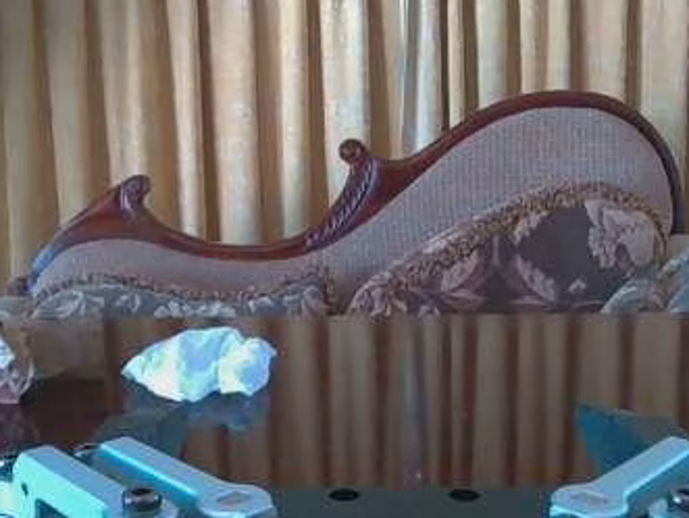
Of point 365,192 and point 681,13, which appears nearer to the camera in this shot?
point 365,192

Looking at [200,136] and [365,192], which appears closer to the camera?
[365,192]

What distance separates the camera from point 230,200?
260.9 centimetres

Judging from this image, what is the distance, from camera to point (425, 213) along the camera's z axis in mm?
1996

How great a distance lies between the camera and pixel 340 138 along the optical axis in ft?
8.34

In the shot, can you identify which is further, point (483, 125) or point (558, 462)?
point (483, 125)

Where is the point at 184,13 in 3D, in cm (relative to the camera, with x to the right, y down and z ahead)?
(-49.9, -76.8, 251.4)

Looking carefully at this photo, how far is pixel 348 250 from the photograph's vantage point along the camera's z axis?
2038 mm

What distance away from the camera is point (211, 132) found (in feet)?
8.51

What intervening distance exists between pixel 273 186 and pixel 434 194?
29.68 inches

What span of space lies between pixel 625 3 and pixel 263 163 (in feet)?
4.04

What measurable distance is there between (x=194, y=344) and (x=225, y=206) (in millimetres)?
1982

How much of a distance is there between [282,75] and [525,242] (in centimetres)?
110.9

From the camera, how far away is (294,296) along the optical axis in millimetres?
1866

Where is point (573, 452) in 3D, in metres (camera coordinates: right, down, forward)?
(0.146, 0.124, 0.524)

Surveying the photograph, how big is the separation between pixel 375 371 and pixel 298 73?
1962 mm

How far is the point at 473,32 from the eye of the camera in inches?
99.23

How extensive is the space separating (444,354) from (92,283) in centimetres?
133.8

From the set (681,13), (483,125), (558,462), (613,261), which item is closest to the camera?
(558,462)

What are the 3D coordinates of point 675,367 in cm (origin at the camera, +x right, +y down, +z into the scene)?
(28.0, 9.1, 69.0)

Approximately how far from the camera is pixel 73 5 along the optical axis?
254.1 centimetres

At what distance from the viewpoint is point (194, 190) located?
2.61m

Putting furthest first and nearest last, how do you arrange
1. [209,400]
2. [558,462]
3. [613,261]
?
1. [613,261]
2. [209,400]
3. [558,462]
